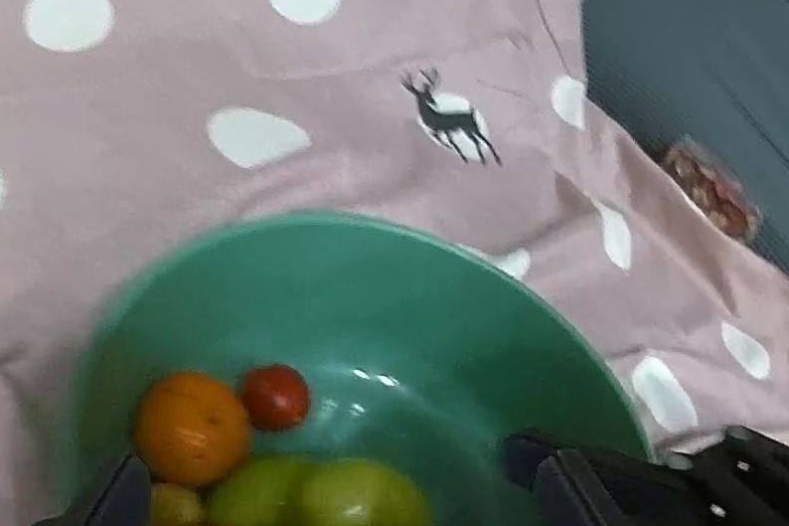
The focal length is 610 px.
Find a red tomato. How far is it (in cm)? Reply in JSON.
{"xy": [276, 397], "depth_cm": 24.2}
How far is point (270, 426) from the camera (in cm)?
24.2
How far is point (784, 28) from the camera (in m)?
0.566
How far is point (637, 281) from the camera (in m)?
0.484
